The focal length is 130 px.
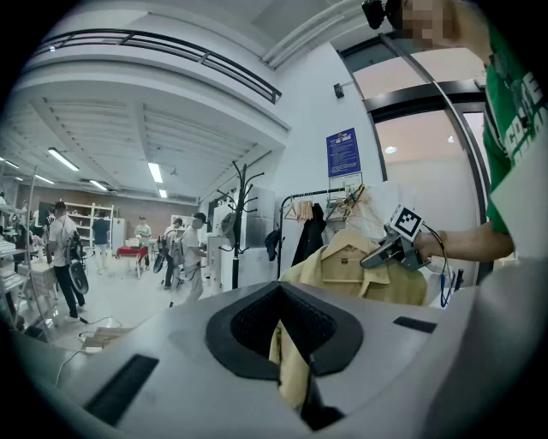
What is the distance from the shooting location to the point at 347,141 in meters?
0.984

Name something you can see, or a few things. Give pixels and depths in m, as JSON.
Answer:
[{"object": "jacket", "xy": [364, 267], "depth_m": 0.306}]

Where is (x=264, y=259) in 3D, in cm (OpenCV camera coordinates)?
(-12.5, 43.4, 135.4)

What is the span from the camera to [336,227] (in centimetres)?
101.6

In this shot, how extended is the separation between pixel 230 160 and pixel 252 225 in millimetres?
1923

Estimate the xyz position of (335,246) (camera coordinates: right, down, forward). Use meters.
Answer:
(0.177, 0.082, 0.361)

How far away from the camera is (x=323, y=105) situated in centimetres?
118.2

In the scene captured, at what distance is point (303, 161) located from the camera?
54.19 inches

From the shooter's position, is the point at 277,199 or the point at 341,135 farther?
the point at 277,199

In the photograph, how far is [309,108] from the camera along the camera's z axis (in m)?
1.335

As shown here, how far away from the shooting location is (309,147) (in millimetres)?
1320

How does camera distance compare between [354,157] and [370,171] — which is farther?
[354,157]

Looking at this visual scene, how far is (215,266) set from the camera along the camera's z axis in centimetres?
146.4

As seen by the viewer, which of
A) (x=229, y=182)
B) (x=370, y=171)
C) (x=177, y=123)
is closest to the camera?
(x=370, y=171)

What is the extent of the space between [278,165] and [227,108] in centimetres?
94.4

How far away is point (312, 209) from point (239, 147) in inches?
74.84

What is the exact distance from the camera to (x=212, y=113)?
1048 mm

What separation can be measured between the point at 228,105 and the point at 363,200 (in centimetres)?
155.8
